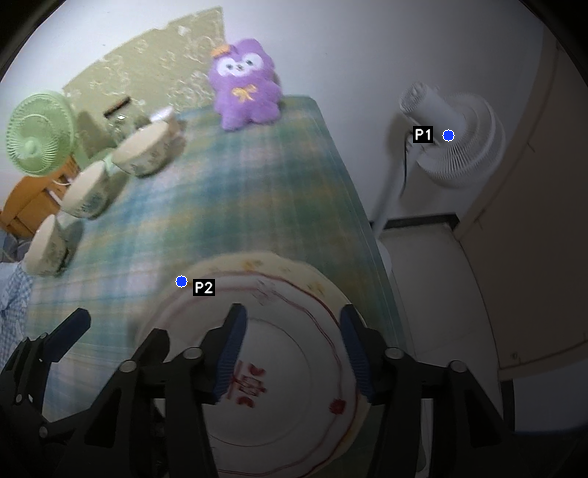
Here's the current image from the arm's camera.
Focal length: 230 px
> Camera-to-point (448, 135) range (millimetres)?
~387mm.
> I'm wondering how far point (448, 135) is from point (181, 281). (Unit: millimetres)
~590mm.
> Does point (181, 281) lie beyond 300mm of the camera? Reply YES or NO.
NO.
